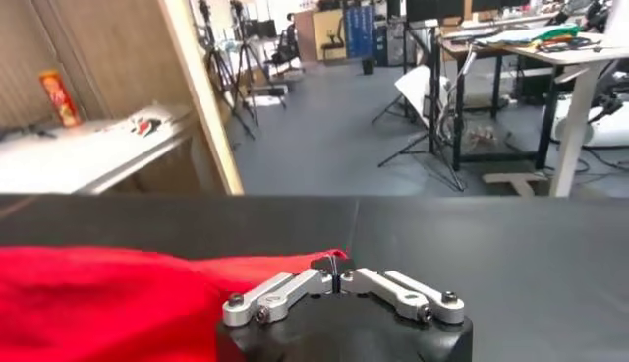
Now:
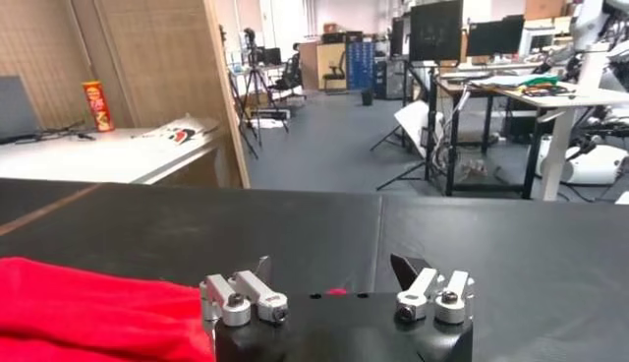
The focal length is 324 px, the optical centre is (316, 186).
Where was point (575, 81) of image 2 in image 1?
[598, 30]
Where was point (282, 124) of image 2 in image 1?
[279, 101]
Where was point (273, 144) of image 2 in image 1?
[270, 122]
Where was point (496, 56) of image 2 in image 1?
[505, 9]
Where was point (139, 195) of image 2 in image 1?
[73, 210]
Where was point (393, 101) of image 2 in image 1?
[395, 68]
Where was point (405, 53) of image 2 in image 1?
[403, 14]
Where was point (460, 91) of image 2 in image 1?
[465, 53]
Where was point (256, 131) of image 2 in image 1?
[252, 110]
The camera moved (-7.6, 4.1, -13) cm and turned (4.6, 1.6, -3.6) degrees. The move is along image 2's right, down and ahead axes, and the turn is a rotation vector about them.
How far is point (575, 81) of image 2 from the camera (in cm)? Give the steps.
Match in image 1: (598, 30)
Lens distortion: small
Without the rotation = (598, 30) rotated by (-4.6, -1.6, 3.6) degrees = (582, 81)
Disparity in x = 582 - 575 = 7 px, too small to triangulate
Estimated depth: about 195.7 cm
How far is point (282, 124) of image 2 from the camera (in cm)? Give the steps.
Match in image 1: (279, 101)
Lens distortion: small
Without the rotation = (279, 101) rotated by (-4.6, -1.6, 3.6) degrees = (275, 126)
Disparity in x = 275 - 282 = -7 px, too small to triangulate
Estimated depth: about 470.3 cm
